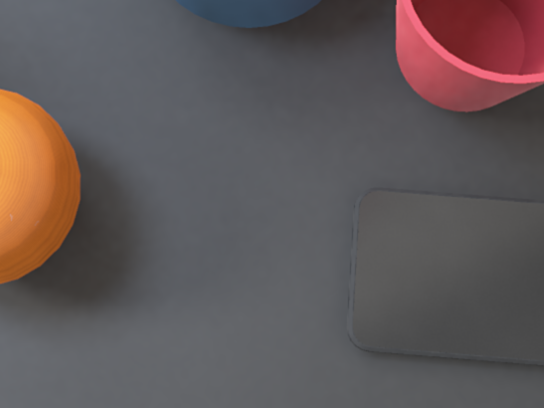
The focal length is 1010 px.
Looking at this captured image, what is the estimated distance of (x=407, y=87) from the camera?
0.47 metres

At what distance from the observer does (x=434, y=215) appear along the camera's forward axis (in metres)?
0.45

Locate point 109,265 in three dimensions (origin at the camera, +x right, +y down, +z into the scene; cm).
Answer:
(-7.2, 2.7, 44.6)

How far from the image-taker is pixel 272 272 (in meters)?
0.45

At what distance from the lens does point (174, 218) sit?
45.1cm

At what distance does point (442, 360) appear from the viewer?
1.456ft

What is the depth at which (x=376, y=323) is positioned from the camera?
0.44 m

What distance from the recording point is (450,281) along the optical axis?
44.2 centimetres

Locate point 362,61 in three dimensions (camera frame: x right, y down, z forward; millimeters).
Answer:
(42, -66, 467)

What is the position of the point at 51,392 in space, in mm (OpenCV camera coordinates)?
(-95, 81, 435)

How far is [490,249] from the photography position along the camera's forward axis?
0.45 m

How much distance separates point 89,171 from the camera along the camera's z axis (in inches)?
17.83
